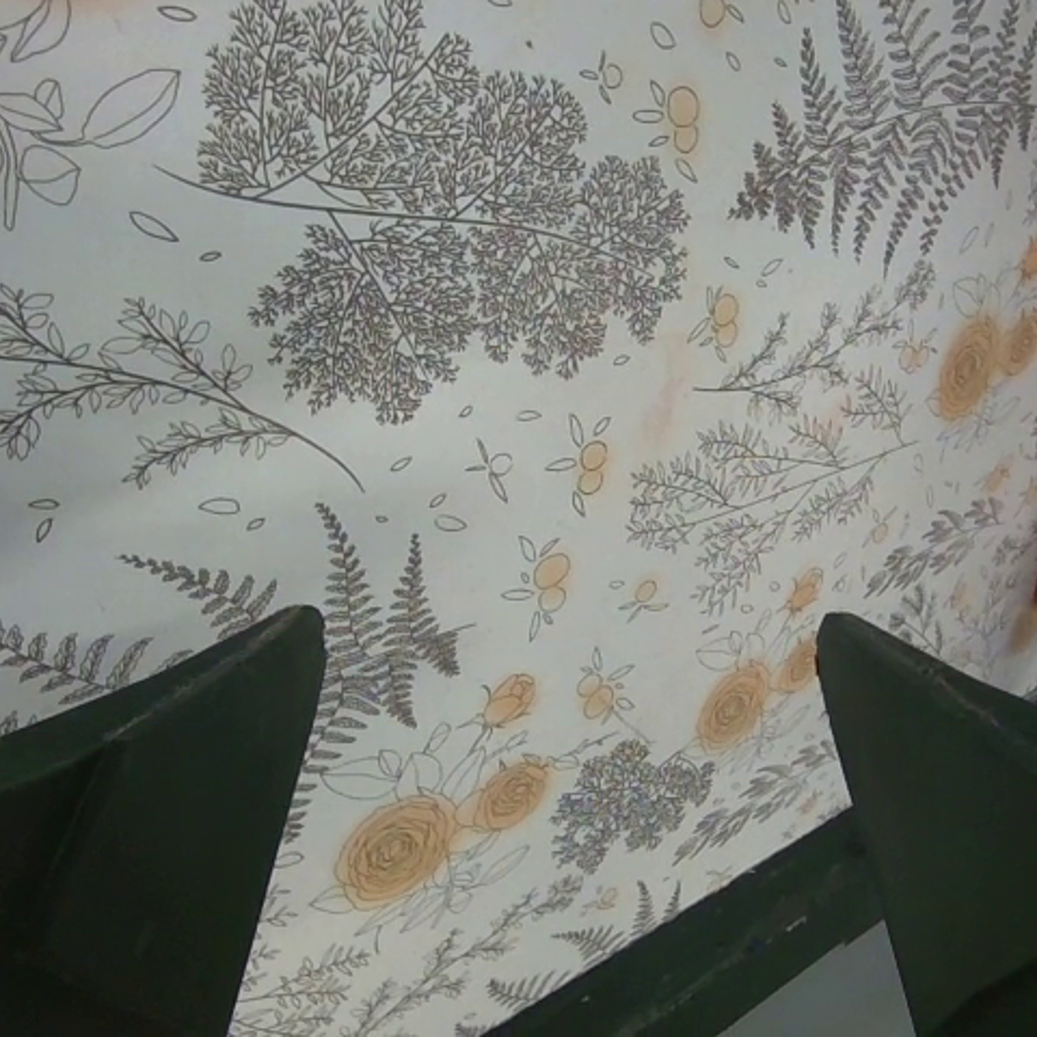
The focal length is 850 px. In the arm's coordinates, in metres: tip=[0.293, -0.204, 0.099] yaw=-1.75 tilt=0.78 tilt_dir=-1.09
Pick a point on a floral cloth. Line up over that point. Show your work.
Floral cloth: at (573, 344)
Where the gripper would land: (367, 490)
Offset right in the image ≈ 0.061 m
Offset up in the image ≈ 0.028 m
Image right, in the arm's axes = (cos(yaw), sin(yaw)) = (cos(-1.75), sin(-1.75)) = (-0.178, -0.984)
Image up, in the arm's axes = (-sin(yaw), cos(yaw)) = (0.984, -0.178)
Move = offset right × image right + offset up × image up = 0.061 × (-0.178, -0.984) + 0.028 × (0.984, -0.178) = (0.017, -0.065) m
New position = tip + move = (0.293, -0.204) + (0.017, -0.065) = (0.310, -0.269) m
Length of the move = √(0.017² + (-0.065)²) = 0.067 m
Lined up before moving (within 0.02 m)? 0.067 ≥ 0.02, so no
